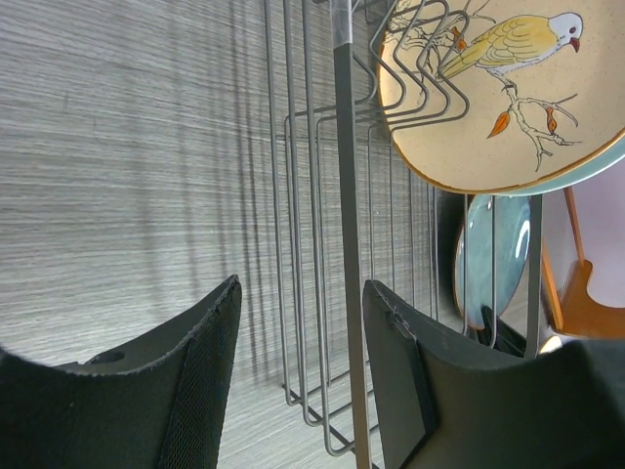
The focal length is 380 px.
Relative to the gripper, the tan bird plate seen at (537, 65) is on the right.
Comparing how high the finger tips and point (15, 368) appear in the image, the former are higher.
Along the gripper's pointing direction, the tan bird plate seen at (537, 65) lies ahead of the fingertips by 17.7 cm.
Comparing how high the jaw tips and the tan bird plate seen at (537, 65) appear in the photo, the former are lower.
